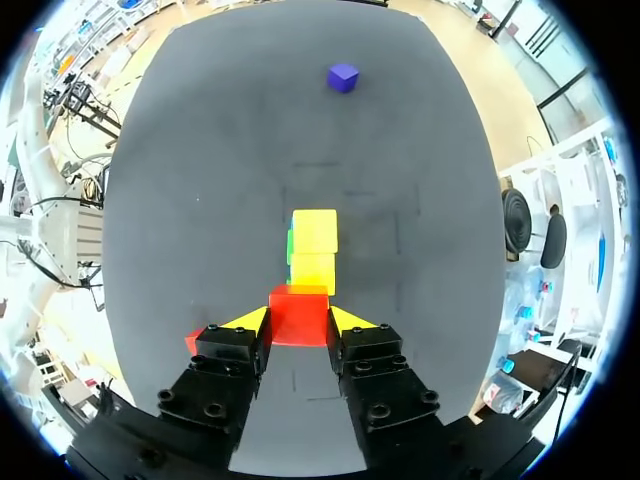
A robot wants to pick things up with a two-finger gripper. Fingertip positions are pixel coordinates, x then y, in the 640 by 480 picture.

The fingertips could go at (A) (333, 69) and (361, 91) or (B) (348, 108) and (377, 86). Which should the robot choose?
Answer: A

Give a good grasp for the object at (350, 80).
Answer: [[314, 77], [369, 86]]

